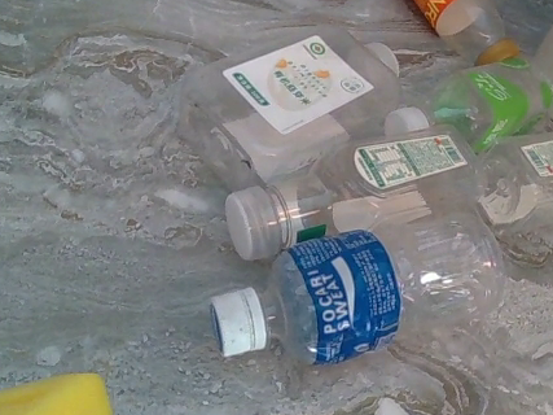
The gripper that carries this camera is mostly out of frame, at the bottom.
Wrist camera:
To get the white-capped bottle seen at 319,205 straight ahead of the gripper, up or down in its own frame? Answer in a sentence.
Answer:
Shift down.
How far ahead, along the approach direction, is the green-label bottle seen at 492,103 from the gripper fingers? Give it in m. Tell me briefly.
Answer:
Looks like 0.306 meters.
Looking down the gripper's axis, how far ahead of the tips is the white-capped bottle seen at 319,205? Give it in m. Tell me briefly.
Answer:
Still 0.196 meters.
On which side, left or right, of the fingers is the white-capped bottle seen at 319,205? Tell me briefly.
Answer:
Easy: left.
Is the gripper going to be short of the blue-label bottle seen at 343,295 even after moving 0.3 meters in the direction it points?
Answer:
nope
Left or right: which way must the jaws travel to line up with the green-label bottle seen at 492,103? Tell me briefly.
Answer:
Right, no doubt.
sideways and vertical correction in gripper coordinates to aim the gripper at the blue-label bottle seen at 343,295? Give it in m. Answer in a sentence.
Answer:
Shift 0.006 meters to the left and 0.070 meters down.
